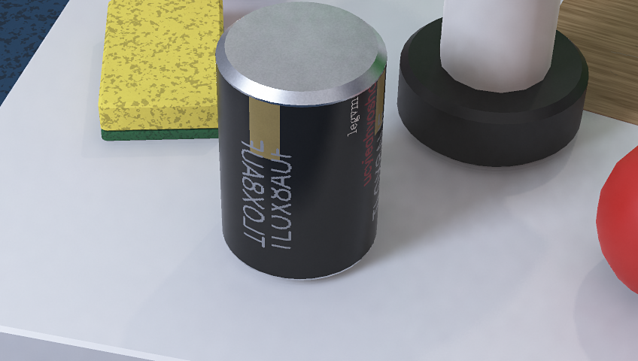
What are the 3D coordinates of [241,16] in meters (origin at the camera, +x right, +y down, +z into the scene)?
(-0.045, -0.095, 0.809)

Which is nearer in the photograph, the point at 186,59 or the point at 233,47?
the point at 233,47

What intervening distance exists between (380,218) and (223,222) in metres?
0.079

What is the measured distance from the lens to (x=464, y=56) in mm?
694

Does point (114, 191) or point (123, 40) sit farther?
point (123, 40)

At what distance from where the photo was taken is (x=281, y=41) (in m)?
0.602

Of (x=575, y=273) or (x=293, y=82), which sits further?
(x=575, y=273)

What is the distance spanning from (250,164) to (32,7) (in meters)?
1.760

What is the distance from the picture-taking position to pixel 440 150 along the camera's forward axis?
27.95 inches

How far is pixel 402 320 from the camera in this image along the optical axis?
630mm

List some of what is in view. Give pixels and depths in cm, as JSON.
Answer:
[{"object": "can", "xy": [300, 138], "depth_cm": 58.7}]

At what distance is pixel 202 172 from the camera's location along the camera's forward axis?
2.311 ft

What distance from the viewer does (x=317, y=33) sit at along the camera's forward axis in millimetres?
607

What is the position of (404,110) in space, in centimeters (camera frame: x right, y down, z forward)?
(4.4, -3.6, 72.3)

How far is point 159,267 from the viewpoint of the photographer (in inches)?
25.71

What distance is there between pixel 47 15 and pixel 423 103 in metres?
1.660

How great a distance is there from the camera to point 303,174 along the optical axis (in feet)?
1.968

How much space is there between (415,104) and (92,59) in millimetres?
189
